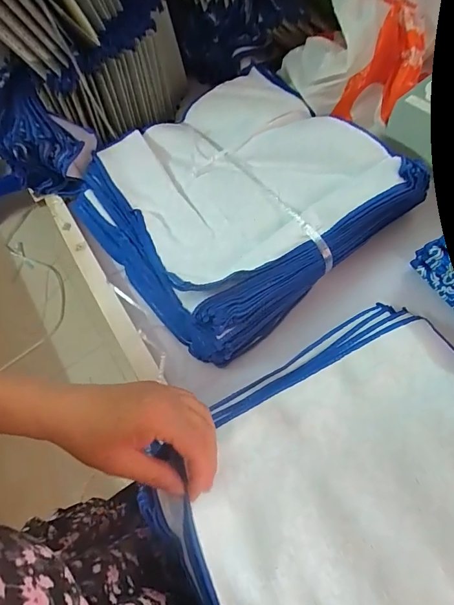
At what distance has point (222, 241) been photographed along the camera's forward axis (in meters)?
0.43

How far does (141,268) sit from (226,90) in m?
0.26

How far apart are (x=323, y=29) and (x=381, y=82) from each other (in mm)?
109

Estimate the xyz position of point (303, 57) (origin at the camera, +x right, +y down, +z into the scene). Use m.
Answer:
(0.090, -0.288, 0.472)

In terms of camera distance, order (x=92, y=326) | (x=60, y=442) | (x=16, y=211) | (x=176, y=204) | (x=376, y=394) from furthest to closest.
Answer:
1. (x=16, y=211)
2. (x=92, y=326)
3. (x=176, y=204)
4. (x=376, y=394)
5. (x=60, y=442)

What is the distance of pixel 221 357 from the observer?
1.314ft

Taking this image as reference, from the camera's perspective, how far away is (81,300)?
1.39 m

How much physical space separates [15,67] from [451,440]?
23.59 inches

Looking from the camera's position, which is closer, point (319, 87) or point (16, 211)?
point (319, 87)

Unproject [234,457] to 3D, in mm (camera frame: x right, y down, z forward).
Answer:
(6, 132, 344)

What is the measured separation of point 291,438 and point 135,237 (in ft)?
0.91

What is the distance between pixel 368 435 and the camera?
0.34 meters

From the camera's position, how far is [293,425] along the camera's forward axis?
354 mm

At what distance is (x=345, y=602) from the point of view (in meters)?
0.28

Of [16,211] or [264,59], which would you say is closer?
[264,59]

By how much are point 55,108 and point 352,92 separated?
14.16 inches

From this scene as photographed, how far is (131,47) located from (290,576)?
556 mm

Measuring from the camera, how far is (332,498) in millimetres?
321

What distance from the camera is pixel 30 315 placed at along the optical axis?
4.660 ft

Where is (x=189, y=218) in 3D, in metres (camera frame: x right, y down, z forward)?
(-0.043, -0.096, 0.461)

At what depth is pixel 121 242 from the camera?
0.47 m

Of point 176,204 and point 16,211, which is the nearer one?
point 176,204

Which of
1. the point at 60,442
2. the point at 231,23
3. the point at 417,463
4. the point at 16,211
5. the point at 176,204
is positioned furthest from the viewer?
the point at 16,211
